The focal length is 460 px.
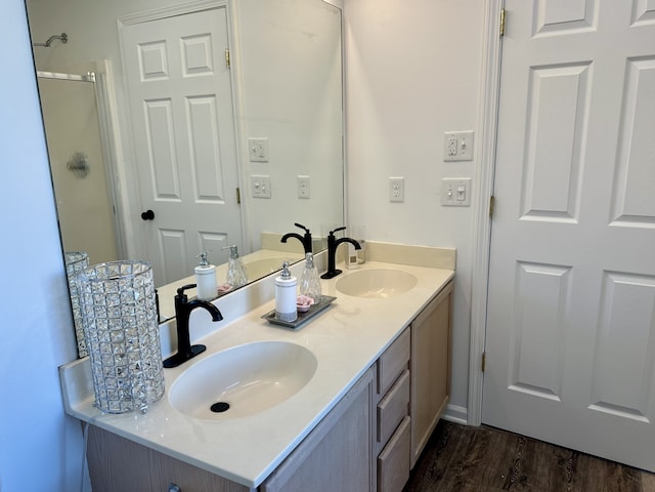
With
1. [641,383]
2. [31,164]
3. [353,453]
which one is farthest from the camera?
[641,383]

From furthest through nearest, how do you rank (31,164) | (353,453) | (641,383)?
(641,383) > (353,453) > (31,164)

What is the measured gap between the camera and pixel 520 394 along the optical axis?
216 centimetres

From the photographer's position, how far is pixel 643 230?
1771 millimetres

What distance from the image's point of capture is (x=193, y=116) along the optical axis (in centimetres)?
151

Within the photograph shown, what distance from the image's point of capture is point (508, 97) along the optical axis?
1901mm

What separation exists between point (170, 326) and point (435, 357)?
1.19 meters

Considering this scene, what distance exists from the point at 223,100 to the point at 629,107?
4.94 feet

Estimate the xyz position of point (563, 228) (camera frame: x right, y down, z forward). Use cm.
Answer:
(99, -7, 191)

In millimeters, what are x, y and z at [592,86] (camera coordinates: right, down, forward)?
(1017, -612, 1753)

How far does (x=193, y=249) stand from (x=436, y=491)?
1.40 meters

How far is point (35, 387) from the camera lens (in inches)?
41.2

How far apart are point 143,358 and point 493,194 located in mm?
1568

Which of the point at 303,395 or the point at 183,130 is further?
the point at 183,130

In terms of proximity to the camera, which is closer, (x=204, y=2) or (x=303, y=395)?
(x=303, y=395)

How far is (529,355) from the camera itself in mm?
2096

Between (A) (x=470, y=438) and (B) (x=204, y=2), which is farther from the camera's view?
(A) (x=470, y=438)

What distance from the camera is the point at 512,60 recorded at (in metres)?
1.87

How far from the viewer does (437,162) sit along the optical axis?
209 centimetres

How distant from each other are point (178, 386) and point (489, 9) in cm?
182

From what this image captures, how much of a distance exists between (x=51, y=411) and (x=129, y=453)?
0.21 m

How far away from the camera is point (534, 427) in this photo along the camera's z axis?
216 cm

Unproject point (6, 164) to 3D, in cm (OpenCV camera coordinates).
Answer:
(-68, -17, 96)
